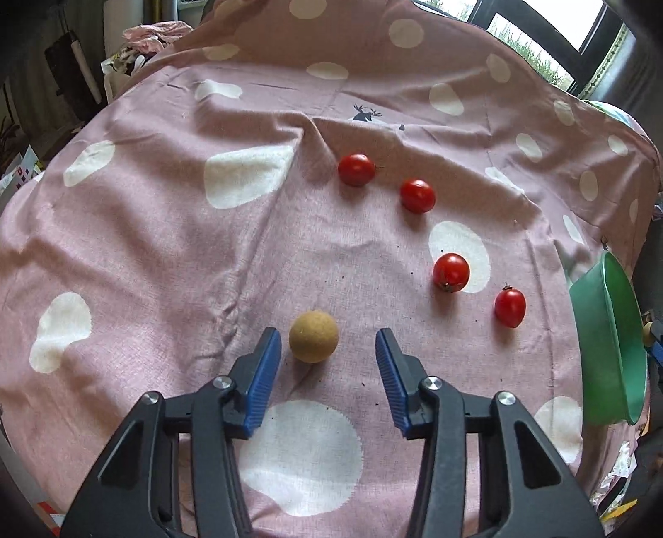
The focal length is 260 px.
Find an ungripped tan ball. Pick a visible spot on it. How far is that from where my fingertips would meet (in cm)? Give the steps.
Where the fingertips would meet: at (332, 337), depth ≈ 13.1 cm
Ungripped tan ball: at (314, 336), depth ≈ 11.6 cm
Ahead = object depth - fingertip depth = 11.6 - 13.1 = -1.5 cm
Right of the fingertips ≈ -0.8 cm
Down from the fingertips ≈ -0.4 cm
Total distance = √(ahead² + right² + down²) = √((-1.5)² + (-0.8)² + (-0.4)²) = 1.7 cm
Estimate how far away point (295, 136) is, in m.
0.169
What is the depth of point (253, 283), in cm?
12.2
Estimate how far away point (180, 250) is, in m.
0.135
